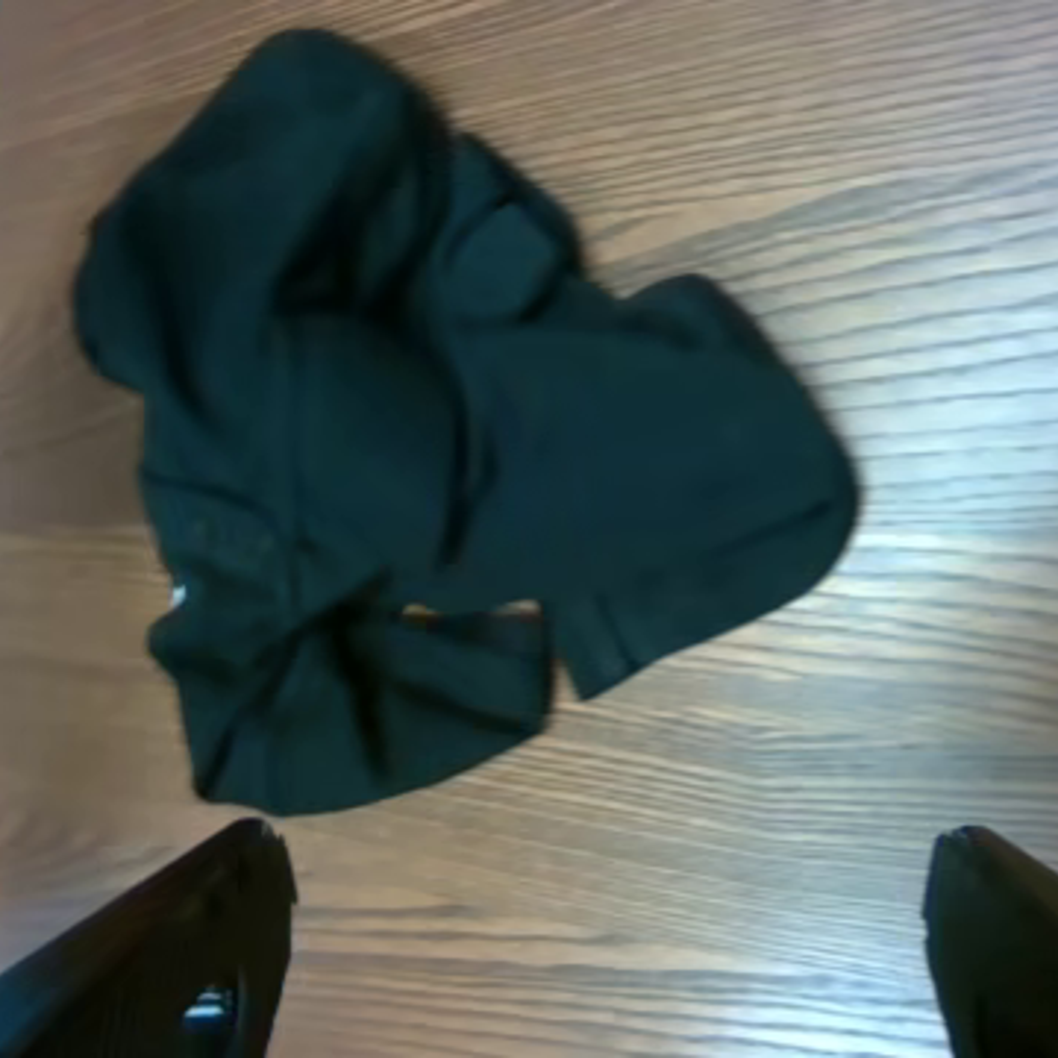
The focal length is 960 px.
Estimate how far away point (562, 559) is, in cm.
37.2
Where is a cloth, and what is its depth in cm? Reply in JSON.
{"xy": [459, 439], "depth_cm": 37.1}
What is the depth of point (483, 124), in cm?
39.2
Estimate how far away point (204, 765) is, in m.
0.416
